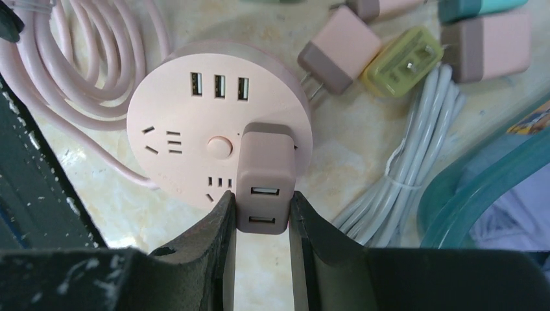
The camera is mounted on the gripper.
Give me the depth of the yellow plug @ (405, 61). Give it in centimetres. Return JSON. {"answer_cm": 16.9}
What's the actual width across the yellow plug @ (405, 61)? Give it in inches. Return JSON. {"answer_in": 1.1}
